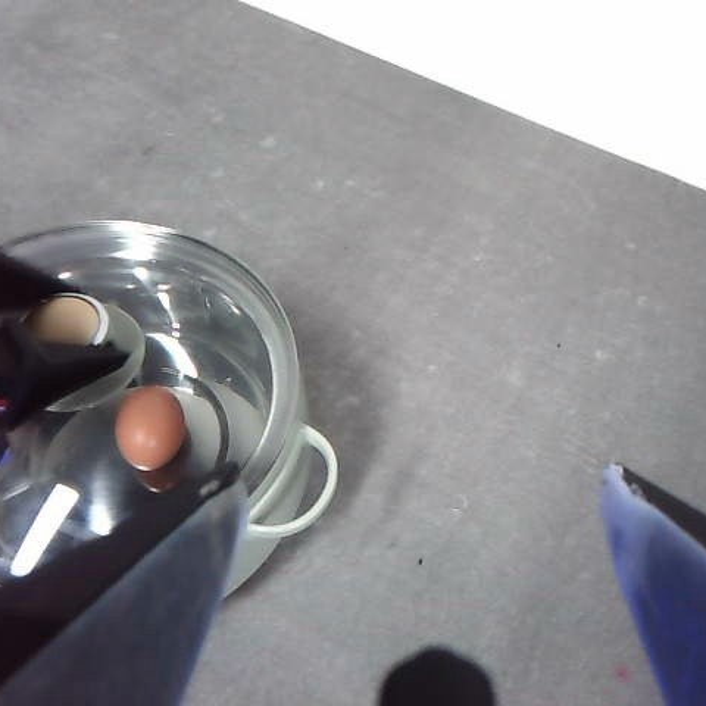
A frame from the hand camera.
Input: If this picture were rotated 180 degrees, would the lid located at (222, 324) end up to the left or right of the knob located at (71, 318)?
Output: left
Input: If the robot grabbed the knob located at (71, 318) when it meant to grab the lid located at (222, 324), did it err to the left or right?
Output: left
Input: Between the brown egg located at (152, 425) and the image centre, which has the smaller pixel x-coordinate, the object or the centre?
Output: the object
